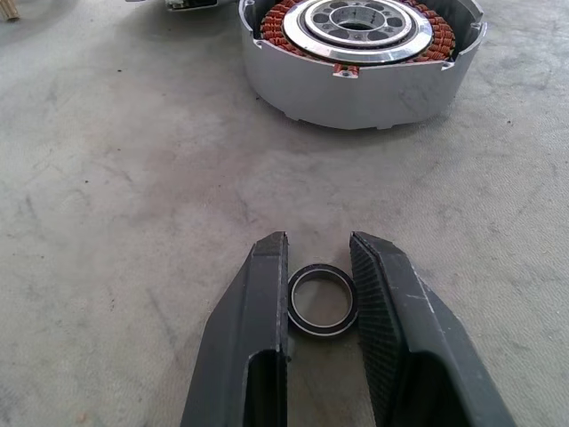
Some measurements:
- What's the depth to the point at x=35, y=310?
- Approximately 96 mm
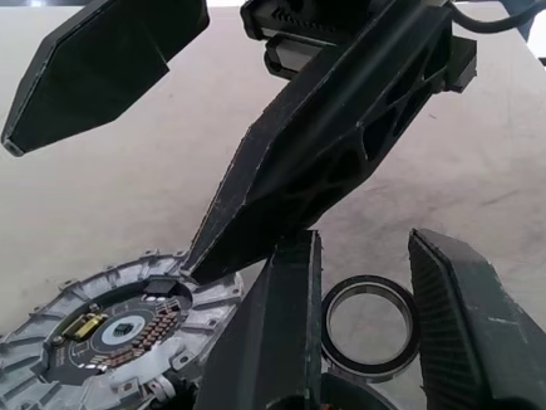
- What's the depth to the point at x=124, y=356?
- Approximately 167 mm
